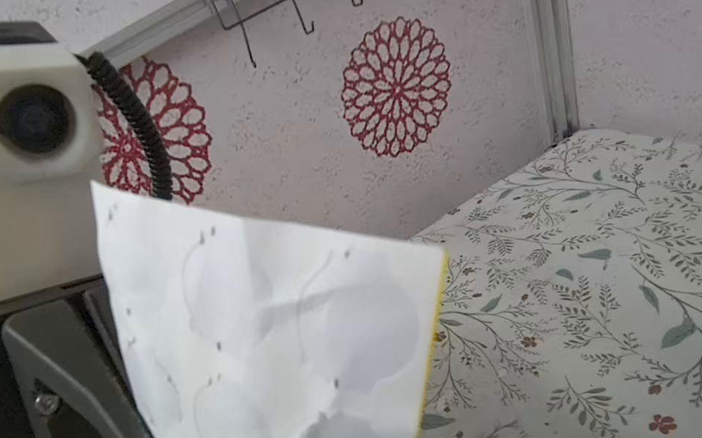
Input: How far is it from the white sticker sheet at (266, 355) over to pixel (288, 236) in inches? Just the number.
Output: 1
